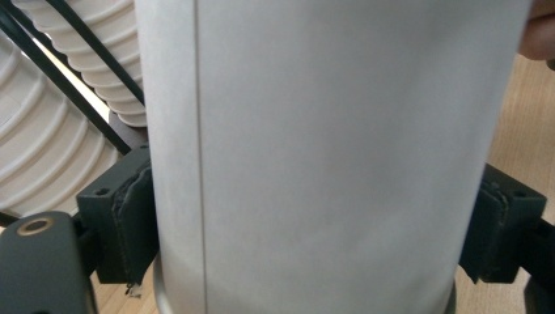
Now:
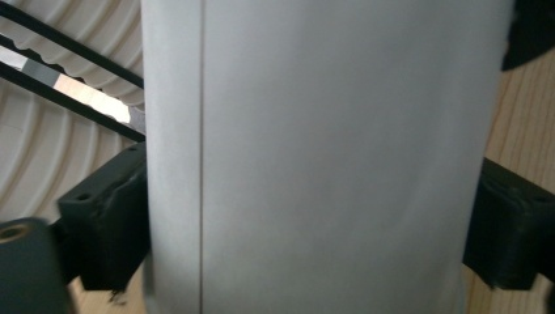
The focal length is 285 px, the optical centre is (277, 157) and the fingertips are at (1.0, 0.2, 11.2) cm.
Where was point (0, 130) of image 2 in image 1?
[1, 99]
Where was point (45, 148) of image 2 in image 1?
[34, 127]
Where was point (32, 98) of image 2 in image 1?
[39, 77]
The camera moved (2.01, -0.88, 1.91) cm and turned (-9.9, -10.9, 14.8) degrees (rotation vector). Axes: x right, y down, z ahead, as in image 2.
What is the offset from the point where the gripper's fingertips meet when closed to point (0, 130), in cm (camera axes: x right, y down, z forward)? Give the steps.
In image 1: (1, 99)
Lens distortion: small
Without the rotation = (1, 99) rotated by (9.9, 10.9, -14.8) degrees = (74, 117)
Disparity in x = 74 - 0 = 74 px
Pixels from centre = 74 - 277 = -203 px
Depth = (focal length * move right - pixels from centre * move ahead) / disparity = (285 * 2.01 - (-203) * 1.91) / 74 = (572.85 - (-387.73)) / 74 = 960.58 / 74 = 13.0 cm
Right of the camera = (x - centre x) * depth / focal length = (0 - 277) * 13.0 / 285 = -12.6 cm
Down from the camera = (y - centre y) * depth / focal length = (130 - 157) * 13.0 / 285 = -1.2 cm
Offset = (right, down, depth) - fingertips = (-12.6, -1.2, 13.0) - (1.0, 0.2, 11.2) = (-13.6, -1.4, 1.8) cm
Is that point where the fingertips would close? no
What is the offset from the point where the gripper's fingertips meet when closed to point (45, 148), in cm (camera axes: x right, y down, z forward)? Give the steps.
In image 1: (34, 127)
Lens distortion: small
Without the rotation = (34, 127) rotated by (9.9, 10.9, -14.8) degrees = (107, 134)
Disparity in x = 107 - 45 = 62 px
Pixels from centre = 107 - 277 = -170 px
Depth = (focal length * move right - pixels from centre * move ahead) / disparity = (285 * 2.01 - (-170) * 1.91) / 62 = (572.85 - (-324.7)) / 62 = 897.55 / 62 = 14.5 cm
Right of the camera: about -12.0 cm
Down from the camera: about -0.4 cm
Offset = (right, down, depth) - fingertips = (-12.0, -0.4, 14.5) - (1.0, 0.2, 11.2) = (-13.0, -0.6, 3.3) cm
Is that point where the fingertips would close? no
